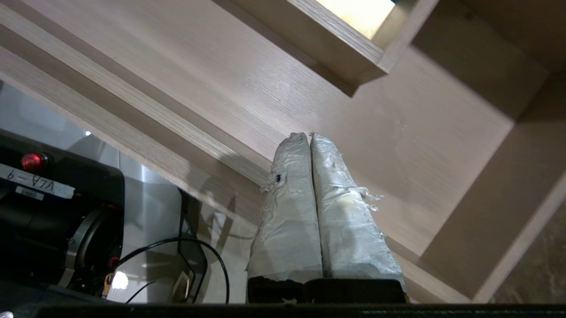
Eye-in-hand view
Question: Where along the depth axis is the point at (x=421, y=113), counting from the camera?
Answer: around 16.8 in

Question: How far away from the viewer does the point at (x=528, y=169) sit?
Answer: around 14.5 in

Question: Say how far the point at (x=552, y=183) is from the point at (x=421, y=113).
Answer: around 6.9 in

